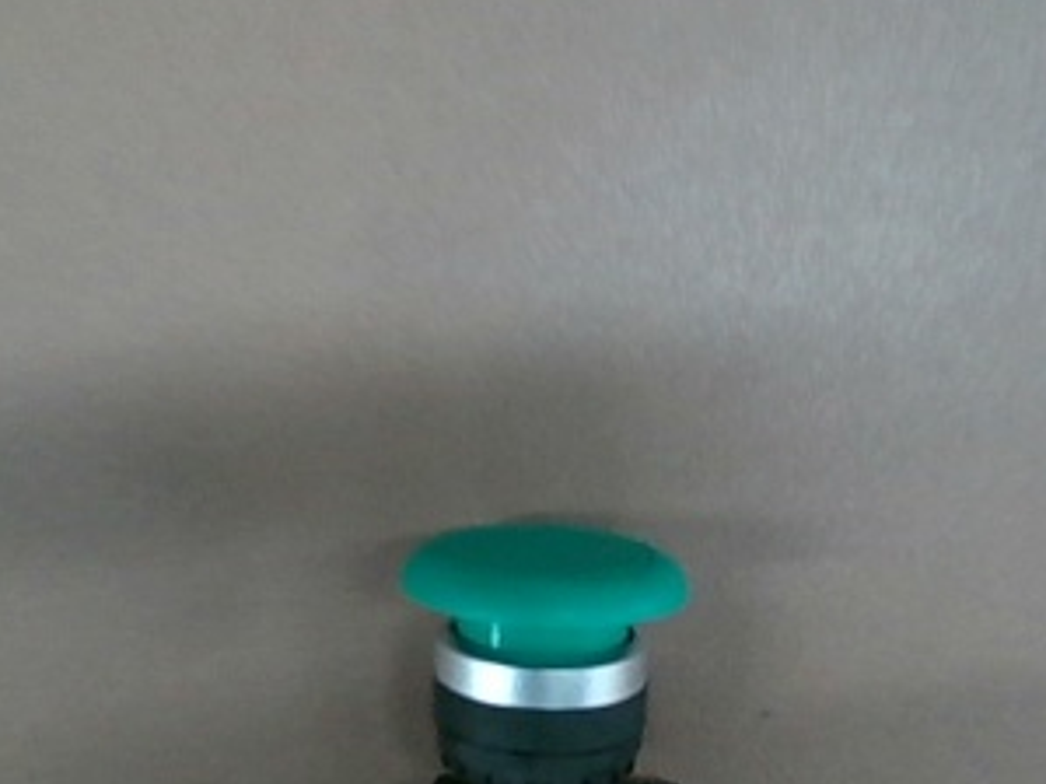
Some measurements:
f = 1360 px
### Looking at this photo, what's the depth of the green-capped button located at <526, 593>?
It's about 6.9 in away.

